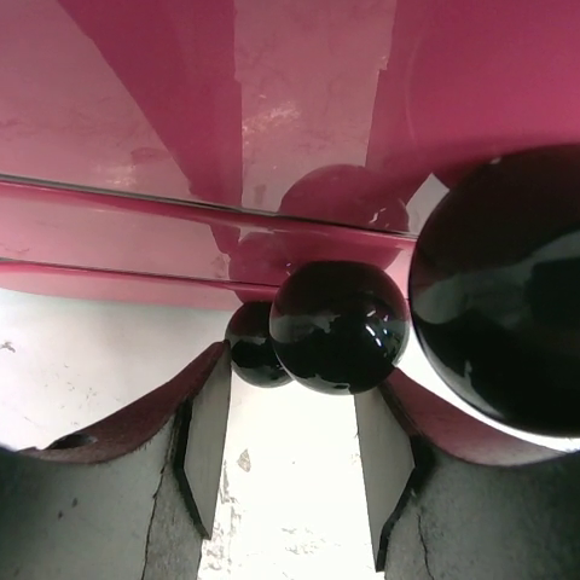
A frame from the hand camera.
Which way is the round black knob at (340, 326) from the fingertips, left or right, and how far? right 1.0 centimeters
